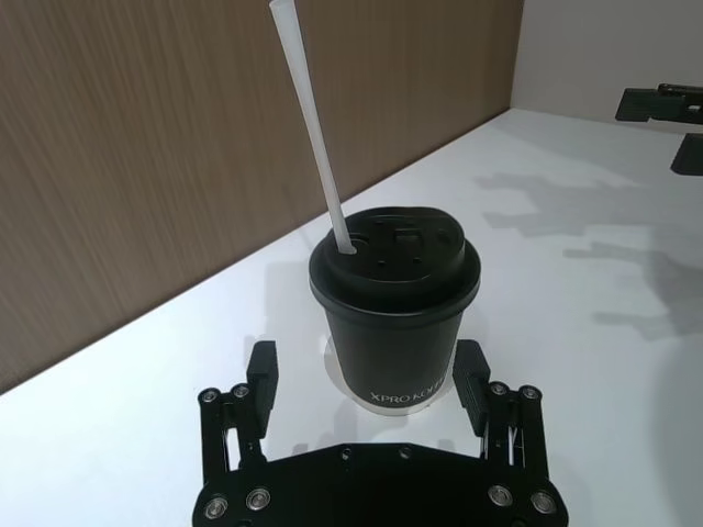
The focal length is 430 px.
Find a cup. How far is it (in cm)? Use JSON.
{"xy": [393, 299], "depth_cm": 20.7}
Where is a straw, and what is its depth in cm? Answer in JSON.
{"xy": [291, 26], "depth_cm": 14.2}
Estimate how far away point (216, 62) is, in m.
0.321
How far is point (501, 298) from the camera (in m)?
0.351
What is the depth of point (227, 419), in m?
0.152
